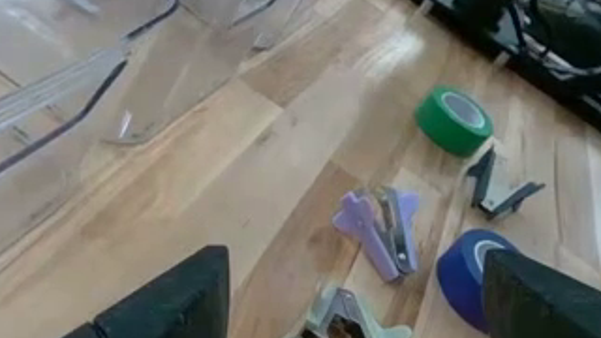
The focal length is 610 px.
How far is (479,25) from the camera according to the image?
2.333ft

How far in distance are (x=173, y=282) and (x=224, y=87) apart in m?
0.320

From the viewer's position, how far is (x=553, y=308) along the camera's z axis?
0.082 metres

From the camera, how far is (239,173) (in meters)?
0.342

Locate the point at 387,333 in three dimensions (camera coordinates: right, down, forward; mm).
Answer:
(40, 75, 276)

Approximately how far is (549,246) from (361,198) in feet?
0.607

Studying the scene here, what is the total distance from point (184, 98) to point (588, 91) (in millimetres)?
524

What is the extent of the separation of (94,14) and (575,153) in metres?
0.487

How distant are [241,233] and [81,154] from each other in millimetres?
87

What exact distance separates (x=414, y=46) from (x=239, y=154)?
0.327m

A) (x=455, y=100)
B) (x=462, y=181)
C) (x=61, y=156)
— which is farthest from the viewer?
(x=455, y=100)

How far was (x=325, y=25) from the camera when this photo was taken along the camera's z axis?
1.805 ft

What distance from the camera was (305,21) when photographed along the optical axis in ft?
1.754

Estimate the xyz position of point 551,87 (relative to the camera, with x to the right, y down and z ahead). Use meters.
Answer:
(0.295, -0.096, 0.713)

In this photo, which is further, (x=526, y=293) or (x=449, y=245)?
(x=449, y=245)

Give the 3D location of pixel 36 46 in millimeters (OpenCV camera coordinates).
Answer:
(-146, -68, 338)

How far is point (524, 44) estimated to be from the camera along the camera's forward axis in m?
0.709

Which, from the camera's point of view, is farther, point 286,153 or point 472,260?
point 286,153

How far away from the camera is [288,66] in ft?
1.510

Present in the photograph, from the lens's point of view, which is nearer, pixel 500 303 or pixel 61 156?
pixel 500 303

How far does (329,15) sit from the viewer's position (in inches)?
22.49

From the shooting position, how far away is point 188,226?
0.969 ft

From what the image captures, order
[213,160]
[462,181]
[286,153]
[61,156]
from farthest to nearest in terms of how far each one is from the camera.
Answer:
[462,181], [286,153], [213,160], [61,156]
